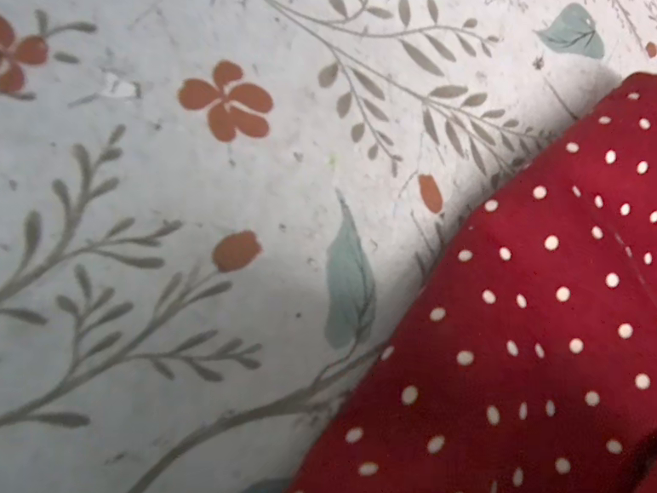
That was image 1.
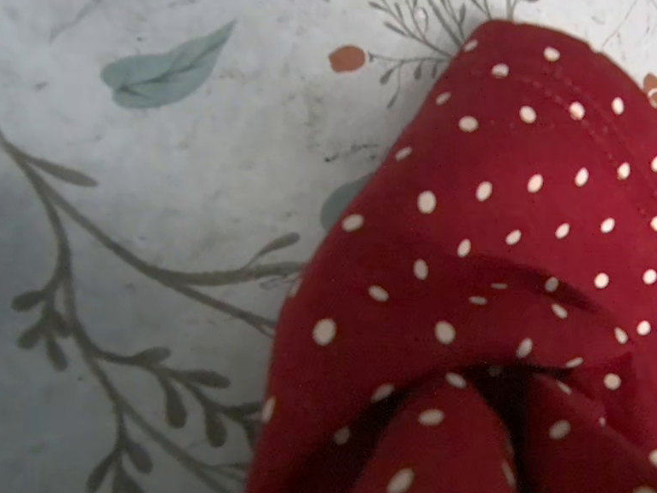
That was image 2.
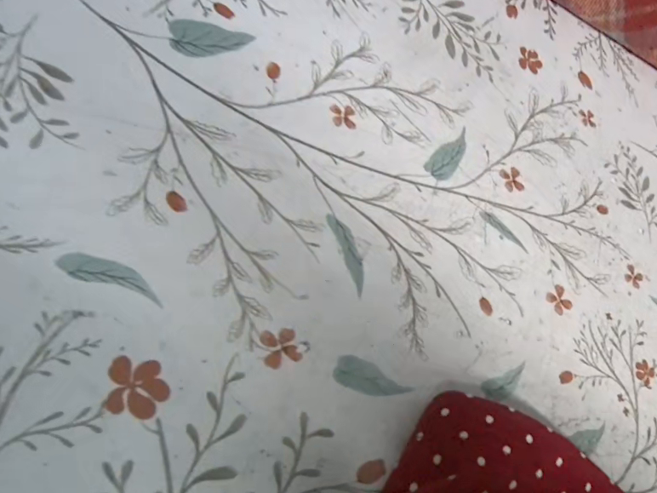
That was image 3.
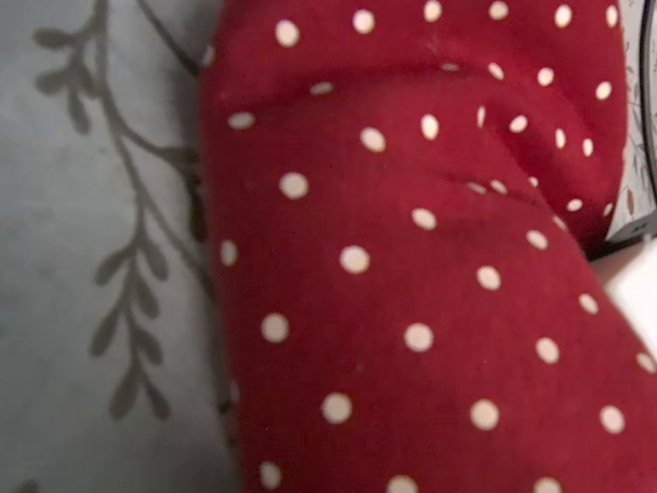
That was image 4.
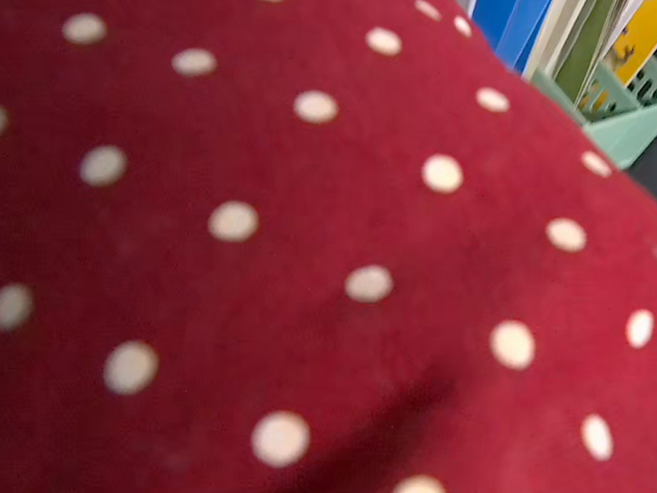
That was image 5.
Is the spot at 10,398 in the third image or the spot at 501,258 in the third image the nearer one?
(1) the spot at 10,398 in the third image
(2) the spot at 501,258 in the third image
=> (1)
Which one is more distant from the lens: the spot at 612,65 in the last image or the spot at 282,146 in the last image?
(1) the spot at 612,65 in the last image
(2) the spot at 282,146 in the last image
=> (1)
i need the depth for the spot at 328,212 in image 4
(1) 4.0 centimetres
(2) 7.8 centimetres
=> (2)
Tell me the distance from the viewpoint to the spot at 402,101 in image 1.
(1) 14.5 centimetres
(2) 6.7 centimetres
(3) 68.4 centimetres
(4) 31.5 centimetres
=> (1)
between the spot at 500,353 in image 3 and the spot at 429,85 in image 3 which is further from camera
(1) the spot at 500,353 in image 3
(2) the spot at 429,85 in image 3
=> (2)
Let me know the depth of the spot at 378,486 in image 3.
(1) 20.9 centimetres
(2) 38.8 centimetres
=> (1)
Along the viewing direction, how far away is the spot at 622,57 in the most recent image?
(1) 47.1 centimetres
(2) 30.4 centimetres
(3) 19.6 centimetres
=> (1)
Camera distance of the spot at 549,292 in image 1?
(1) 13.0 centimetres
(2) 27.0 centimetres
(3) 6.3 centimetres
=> (1)
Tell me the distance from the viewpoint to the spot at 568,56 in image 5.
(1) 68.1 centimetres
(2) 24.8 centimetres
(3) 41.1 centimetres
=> (3)
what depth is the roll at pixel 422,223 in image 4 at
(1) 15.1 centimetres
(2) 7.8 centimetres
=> (2)
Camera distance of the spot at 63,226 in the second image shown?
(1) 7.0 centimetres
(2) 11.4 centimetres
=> (2)
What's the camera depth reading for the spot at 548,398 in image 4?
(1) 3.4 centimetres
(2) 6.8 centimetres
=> (2)
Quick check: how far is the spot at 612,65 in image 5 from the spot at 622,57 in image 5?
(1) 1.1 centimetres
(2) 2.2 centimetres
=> (1)
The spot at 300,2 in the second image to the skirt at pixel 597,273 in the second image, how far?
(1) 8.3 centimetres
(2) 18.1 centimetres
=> (1)
